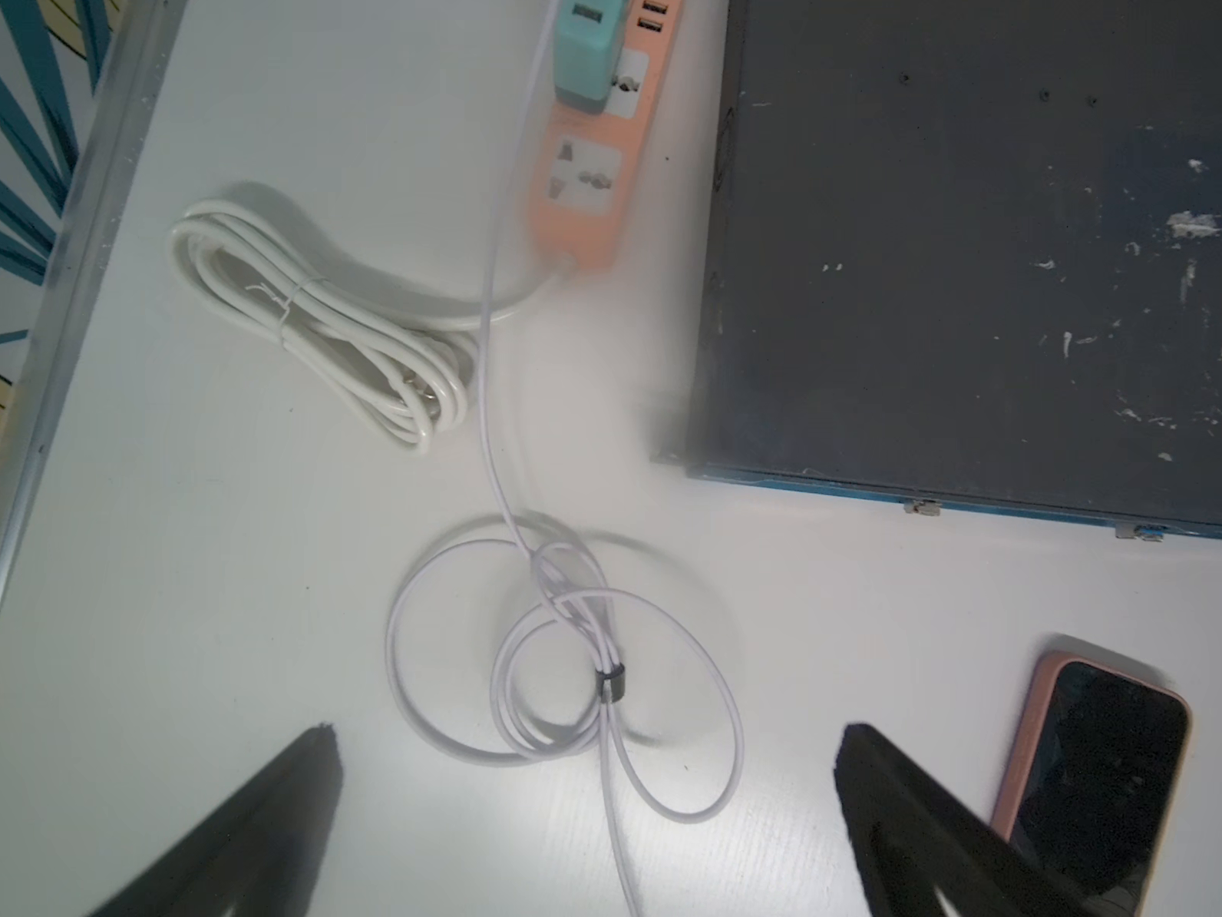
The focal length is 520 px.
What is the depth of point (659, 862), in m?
0.270
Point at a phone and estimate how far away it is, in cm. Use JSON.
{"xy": [1101, 733], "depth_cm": 26.8}
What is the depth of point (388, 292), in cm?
28.7
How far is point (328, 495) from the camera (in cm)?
28.1
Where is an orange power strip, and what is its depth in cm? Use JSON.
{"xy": [595, 144], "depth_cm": 26.0}
